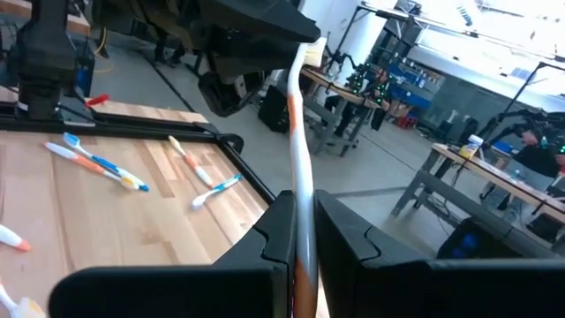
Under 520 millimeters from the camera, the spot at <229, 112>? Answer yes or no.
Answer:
Yes
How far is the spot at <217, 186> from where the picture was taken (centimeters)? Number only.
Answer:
57.4
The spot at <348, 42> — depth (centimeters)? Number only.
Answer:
456.9
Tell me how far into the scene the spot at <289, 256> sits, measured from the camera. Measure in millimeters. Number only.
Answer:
61
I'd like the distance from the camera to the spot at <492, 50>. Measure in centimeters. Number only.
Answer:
455.8
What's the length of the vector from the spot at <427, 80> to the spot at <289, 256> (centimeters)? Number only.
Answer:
579.3
